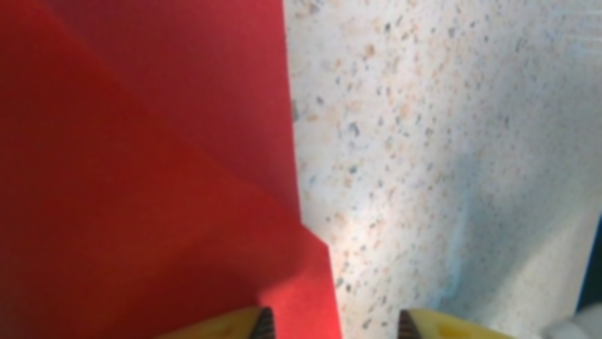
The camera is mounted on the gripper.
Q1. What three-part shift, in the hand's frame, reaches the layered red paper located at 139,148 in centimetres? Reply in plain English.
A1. 2.9 cm to the left, 4.6 cm up and 0.9 cm back, gripper frame.

